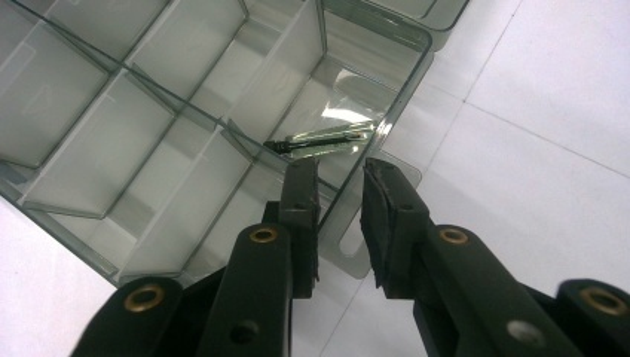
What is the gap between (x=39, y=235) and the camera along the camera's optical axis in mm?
157

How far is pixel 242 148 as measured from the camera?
13.1 centimetres

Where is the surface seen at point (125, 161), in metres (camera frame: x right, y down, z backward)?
(-0.086, -0.008, -0.147)

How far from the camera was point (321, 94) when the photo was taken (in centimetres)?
15.4

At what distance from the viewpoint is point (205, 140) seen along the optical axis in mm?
156

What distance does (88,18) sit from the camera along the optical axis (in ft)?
0.482

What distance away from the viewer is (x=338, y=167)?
0.146 meters

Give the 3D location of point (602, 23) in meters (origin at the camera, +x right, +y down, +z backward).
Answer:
(0.133, -0.072, -0.148)

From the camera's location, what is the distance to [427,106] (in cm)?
14.9

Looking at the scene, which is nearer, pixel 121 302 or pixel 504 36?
pixel 121 302

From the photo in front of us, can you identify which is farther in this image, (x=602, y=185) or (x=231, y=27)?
(x=231, y=27)

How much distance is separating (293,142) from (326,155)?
0.016 m

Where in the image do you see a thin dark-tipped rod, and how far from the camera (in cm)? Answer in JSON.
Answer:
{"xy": [320, 140], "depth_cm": 14.7}

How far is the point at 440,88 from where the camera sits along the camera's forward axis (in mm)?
150

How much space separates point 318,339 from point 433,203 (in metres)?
0.075

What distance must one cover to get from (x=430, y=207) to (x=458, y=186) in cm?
1.5

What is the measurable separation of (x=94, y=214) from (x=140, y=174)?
26 millimetres

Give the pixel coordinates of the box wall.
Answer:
(387, 104)

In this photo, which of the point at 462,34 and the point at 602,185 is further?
the point at 462,34
